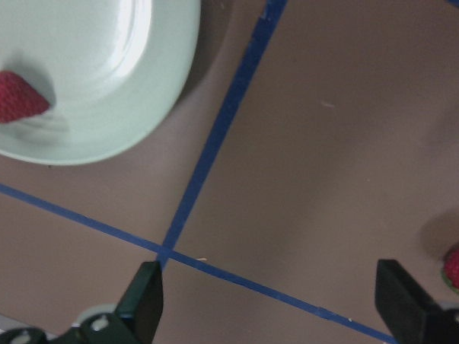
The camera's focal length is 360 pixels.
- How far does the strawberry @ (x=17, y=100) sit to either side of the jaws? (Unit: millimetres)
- left 139 millimetres
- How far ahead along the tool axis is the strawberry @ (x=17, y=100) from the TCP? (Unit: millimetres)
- 53 millimetres
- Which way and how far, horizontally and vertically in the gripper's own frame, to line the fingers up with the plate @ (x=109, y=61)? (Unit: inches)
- left 3.4 inches / up 3.8 inches
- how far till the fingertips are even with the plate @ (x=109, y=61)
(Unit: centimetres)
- 5.5 centimetres
